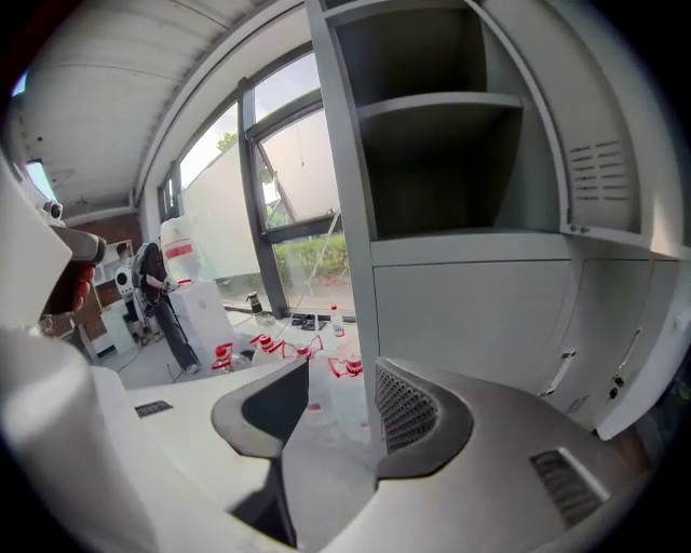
The depth of the spot at x=378, y=312 is 8.2 in.
The camera is separated from the spot at x=269, y=264 by 48.6 in.
In camera coordinates, the spot at x=389, y=319 has a depth of 8.1 in.
Measured from the camera, the spot at x=220, y=335 is 40.2 in away.
